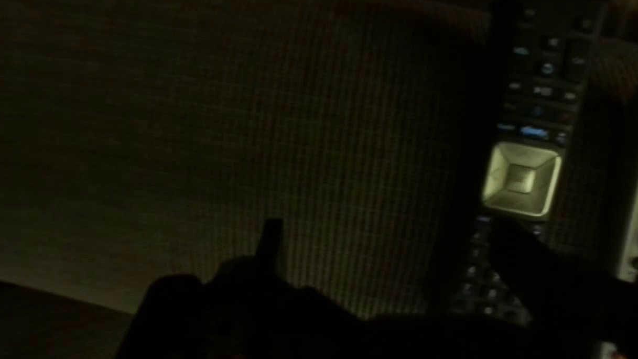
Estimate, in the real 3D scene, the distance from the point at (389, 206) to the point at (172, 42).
16.8 cm.
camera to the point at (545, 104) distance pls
18.1 cm.
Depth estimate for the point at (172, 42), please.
24.0 cm.
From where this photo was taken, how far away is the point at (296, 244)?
24.2 cm.
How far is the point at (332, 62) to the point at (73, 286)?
24.3 cm.
